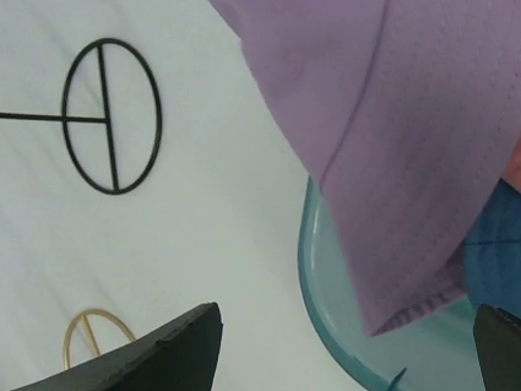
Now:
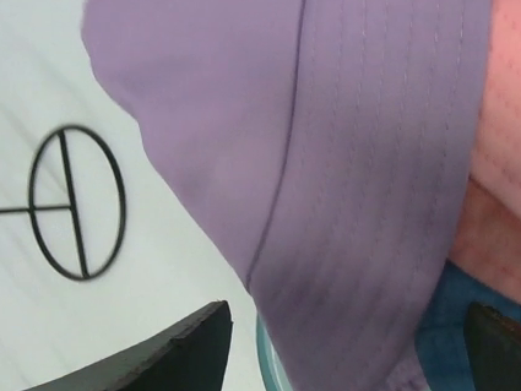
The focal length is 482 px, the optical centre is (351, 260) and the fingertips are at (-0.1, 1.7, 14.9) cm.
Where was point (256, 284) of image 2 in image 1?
[329, 185]
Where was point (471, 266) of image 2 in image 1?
out of view
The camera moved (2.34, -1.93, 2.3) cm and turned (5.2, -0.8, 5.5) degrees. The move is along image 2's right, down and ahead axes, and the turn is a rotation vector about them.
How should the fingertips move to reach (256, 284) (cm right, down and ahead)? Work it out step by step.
In image 1: (329, 185)
Lens distortion: small
Without the rotation = (329, 185) rotated by (-5.2, 0.8, -5.5) degrees = (331, 231)
Parallax in x = 331 - 256 = 75 px
Pixels from centre = 331 - 351 = -20 px
Depth = (focal length * move right - pixels from centre * move ahead) / parallax = (482 * 2.34 - (-20) * 2.3) / 75 = (1127.88 - (-46)) / 75 = 1173.88 / 75 = 15.7 cm
Right of the camera = (x - centre x) * depth / focal length = (256 - 351) * 15.7 / 482 = -3.1 cm
Down from the camera = (y - centre y) * depth / focal length = (284 - 260) * 15.7 / 482 = 0.8 cm
Offset = (right, down, depth) - fingertips = (-3.1, 0.8, 15.7) - (-0.1, 1.7, 14.9) = (-3.0, -0.9, 0.8) cm
Is that point where the fingertips would close? maybe
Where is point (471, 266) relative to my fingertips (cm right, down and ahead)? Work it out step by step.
In image 1: out of view, so can't triangulate
Depth by eye: about 14.3 cm
Right of the camera = (x - centre x) * depth / focal length = (471 - 351) * 14.3 / 482 = 3.6 cm
Down from the camera = (y - centre y) * depth / focal length = (266 - 260) * 14.3 / 482 = 0.2 cm
Offset = (right, down, depth) - fingertips = (3.6, 0.2, 14.3) - (-0.1, 1.7, 14.9) = (3.7, -1.5, -0.6) cm
Is that point where the fingertips would close? maybe
